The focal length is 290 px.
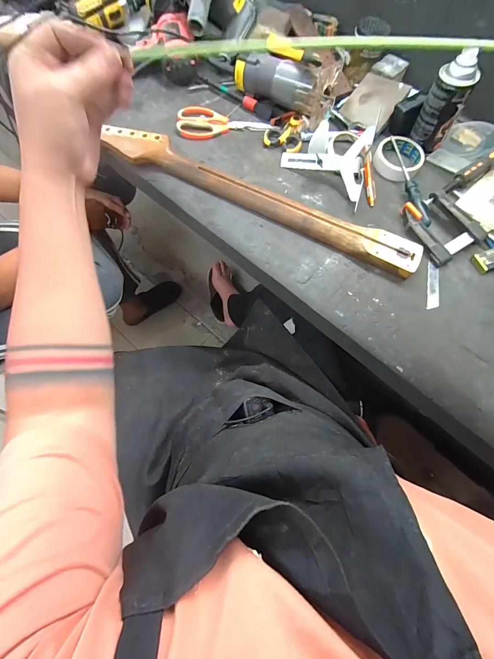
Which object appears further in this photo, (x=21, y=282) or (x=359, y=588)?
(x=21, y=282)

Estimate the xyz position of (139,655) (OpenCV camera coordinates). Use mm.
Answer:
(-58, 175, 157)

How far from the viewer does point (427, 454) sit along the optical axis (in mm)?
720

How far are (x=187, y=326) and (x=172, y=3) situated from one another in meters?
0.93

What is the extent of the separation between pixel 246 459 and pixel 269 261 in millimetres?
309

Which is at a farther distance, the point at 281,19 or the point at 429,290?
the point at 281,19

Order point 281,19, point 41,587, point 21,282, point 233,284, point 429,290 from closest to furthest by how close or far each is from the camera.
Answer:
point 41,587
point 21,282
point 429,290
point 281,19
point 233,284

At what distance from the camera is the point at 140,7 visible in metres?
0.65

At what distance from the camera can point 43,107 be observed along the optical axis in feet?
0.88

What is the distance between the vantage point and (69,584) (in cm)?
18.9

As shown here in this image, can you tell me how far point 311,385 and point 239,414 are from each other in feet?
0.51

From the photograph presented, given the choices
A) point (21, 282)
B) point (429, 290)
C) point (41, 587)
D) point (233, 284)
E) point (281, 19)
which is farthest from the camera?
point (233, 284)

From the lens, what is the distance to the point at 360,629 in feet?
0.52

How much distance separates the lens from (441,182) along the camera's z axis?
57.3 cm

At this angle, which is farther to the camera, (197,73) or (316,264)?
(197,73)

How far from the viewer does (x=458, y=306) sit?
473 mm

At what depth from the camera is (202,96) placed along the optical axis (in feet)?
2.09

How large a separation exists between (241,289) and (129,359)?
0.54 m

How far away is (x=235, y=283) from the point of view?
1.11 metres

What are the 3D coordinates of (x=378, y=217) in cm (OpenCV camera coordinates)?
(23.8, -20.2, 53.0)

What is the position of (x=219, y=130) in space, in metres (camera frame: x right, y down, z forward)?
(-0.056, -0.400, 0.589)

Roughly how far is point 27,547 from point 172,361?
1.573ft

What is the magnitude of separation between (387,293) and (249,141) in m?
0.40
